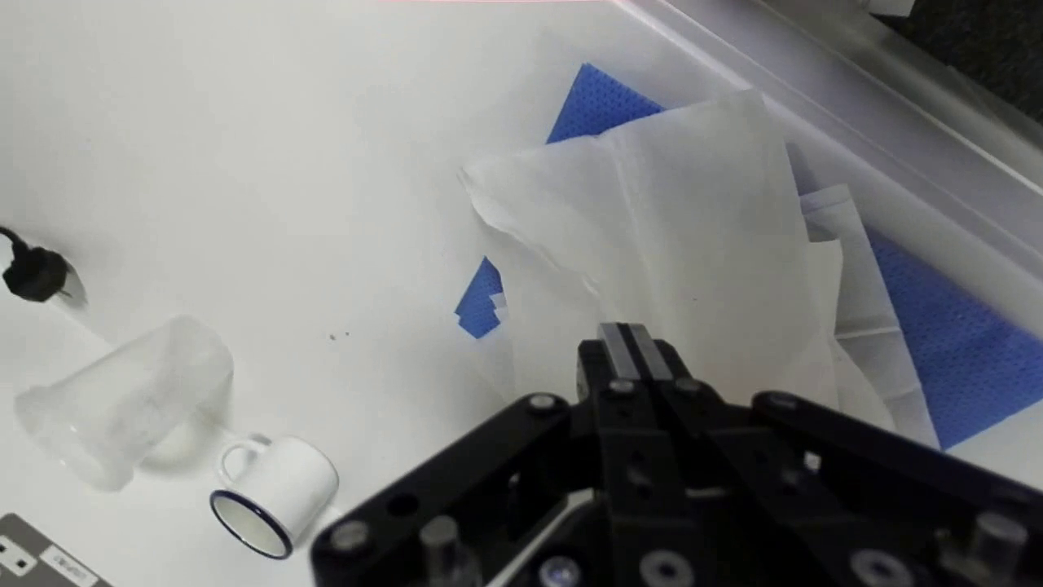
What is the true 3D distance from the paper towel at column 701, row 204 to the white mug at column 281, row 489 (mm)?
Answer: Approx. 452 millimeters.
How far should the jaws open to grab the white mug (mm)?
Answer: Approx. 109 millimeters.
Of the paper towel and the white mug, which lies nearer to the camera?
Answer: The paper towel.
